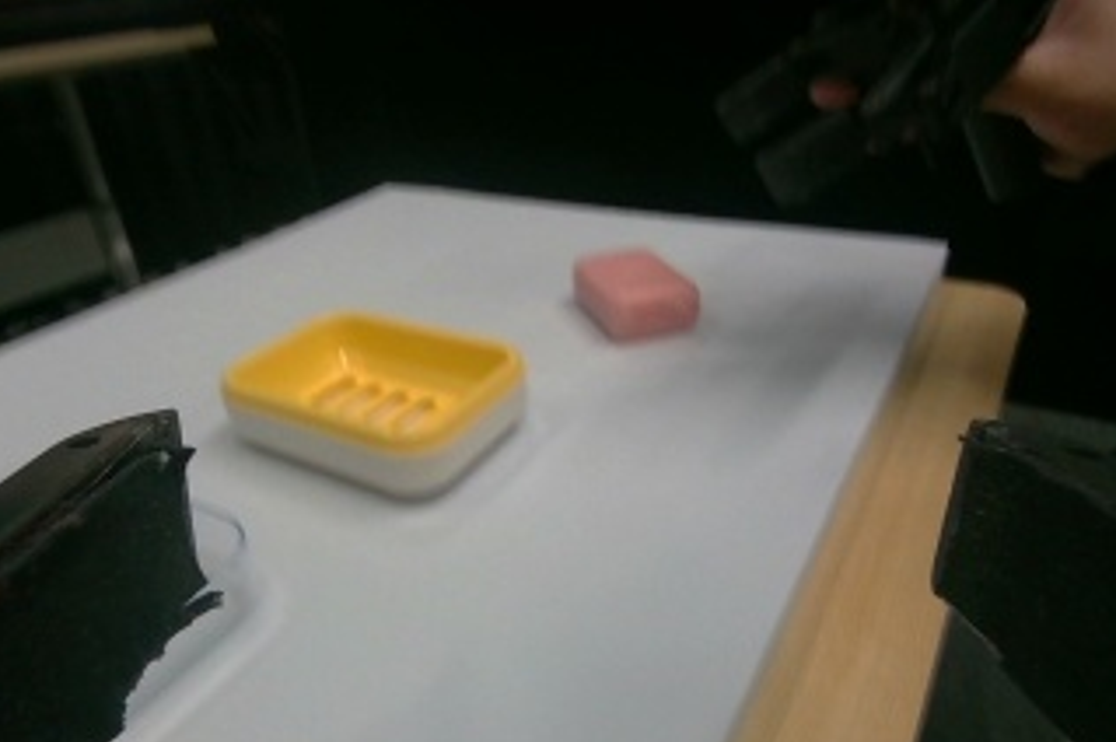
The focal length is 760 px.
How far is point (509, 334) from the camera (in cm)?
45.9
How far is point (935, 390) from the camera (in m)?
0.395
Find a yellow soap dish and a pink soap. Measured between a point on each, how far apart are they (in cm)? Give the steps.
Yellow soap dish: pixel (376, 397), depth ≈ 38.4 cm
Pink soap: pixel (634, 295), depth ≈ 42.5 cm
Offset across the image ≈ 15.0 cm
Depth offset = 42.5 - 38.4 = 4.1 cm
Straight-line distance = √(offset across the image² + depth offset²) = √(15.0² + 4.1²) = 15.6 cm
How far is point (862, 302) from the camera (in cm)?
45.6
